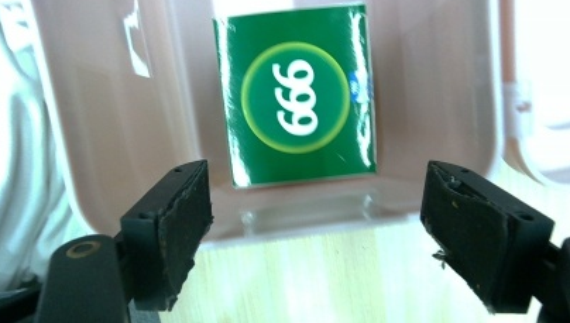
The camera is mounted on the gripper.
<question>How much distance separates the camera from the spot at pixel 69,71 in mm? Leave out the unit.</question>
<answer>113</answer>
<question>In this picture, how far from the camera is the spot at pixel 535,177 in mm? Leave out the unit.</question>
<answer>118</answer>
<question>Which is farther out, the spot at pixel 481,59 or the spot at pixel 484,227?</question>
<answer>spot at pixel 481,59</answer>
